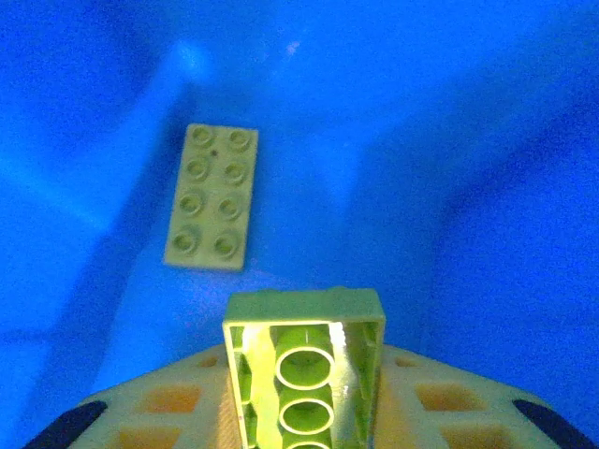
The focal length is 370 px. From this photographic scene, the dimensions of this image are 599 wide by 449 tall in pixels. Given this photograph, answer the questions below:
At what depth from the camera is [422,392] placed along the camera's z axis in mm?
69

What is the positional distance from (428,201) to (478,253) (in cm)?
3.9

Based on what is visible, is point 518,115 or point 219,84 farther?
point 219,84

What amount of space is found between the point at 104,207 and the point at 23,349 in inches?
1.85

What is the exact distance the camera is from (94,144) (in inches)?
4.23

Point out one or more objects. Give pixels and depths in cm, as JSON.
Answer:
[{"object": "flat lime green studded plate", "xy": [211, 196], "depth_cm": 15.8}, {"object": "lime green rectangular plastic brick", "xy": [305, 359], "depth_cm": 8.3}]

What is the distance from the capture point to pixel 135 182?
0.137m

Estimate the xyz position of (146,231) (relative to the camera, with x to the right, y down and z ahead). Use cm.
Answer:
(-6.6, 0.1, 15.6)

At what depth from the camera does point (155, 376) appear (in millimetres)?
73

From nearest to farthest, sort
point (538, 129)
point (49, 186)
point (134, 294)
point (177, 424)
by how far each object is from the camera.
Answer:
point (177, 424)
point (49, 186)
point (538, 129)
point (134, 294)

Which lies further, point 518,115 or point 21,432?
point 518,115

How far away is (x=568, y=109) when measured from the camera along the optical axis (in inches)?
4.45

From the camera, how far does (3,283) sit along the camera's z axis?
0.283 ft

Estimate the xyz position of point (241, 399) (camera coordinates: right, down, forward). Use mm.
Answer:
(-13, 37, 78)

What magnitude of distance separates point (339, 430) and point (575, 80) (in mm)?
120

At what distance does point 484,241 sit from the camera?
13.7cm

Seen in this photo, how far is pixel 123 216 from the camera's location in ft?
0.443

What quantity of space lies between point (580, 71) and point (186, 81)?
0.136 m
